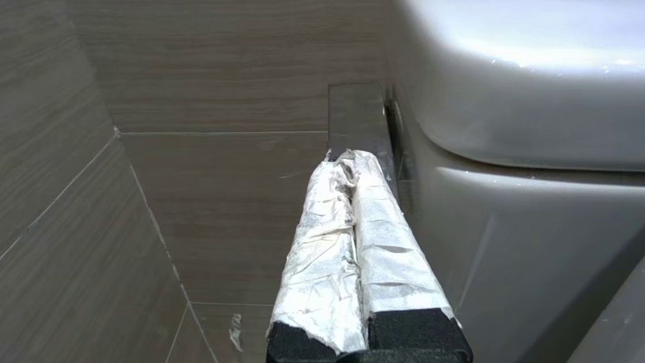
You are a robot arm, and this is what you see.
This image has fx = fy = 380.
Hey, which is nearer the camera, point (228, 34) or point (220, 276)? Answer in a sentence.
That would be point (228, 34).
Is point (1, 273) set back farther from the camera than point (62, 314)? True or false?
false
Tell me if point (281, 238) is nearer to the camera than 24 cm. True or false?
false
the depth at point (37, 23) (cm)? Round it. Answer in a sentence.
Point (37, 23) sits about 32 cm away.
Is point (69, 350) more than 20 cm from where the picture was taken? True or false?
true
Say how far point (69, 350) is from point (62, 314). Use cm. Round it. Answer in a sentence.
The distance is about 4 cm.
